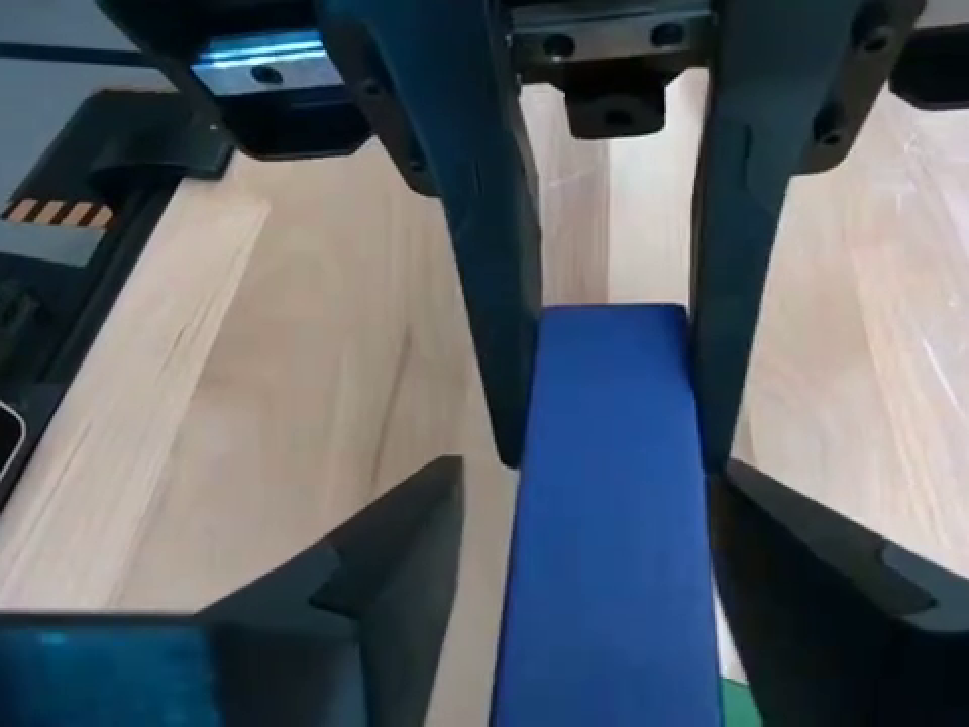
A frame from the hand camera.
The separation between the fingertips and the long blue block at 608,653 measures 4.3 cm.
